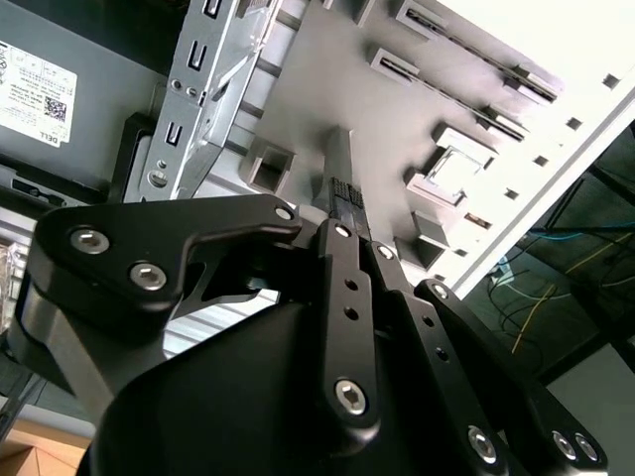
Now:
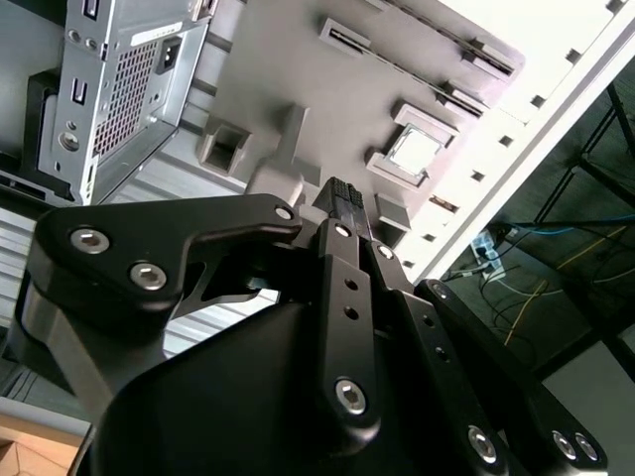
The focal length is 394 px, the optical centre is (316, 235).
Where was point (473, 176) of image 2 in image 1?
[507, 193]
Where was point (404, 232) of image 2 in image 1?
[442, 250]
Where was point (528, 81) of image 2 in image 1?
[566, 105]
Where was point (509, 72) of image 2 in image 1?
[552, 99]
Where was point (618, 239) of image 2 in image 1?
[626, 244]
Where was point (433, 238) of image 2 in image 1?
[465, 253]
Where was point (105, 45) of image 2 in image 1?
[204, 92]
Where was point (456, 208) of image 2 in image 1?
[489, 225]
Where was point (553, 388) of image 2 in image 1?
[560, 391]
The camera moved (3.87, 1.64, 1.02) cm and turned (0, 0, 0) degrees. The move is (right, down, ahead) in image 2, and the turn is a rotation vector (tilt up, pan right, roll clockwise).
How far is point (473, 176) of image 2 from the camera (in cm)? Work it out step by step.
Match in image 1: (507, 193)
Lens distortion: small
Without the rotation = (507, 193) rotated by (0, 0, 0) degrees = (507, 193)
Parallax in x = 507 - 473 = 34 px
Pixels from centre = 507 - 316 = 191 px
Depth = (focal length · move right - pixels from centre · move ahead) / parallax = (394 · 3.87 - 191 · 1.02) / 34 = (1524.78 - 194.82) / 34 = 1329.96 / 34 = 39.1 cm
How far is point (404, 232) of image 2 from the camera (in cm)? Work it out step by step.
Match in image 1: (442, 250)
Lens distortion: small
Without the rotation = (442, 250) rotated by (0, 0, 0) degrees = (442, 250)
Parallax in x = 442 - 404 = 38 px
Pixels from centre = 442 - 316 = 126 px
Depth = (focal length · move right - pixels from centre · move ahead) / parallax = (394 · 3.87 - 126 · 1.02) / 38 = (1524.78 - 128.52) / 38 = 1396.26 / 38 = 36.7 cm
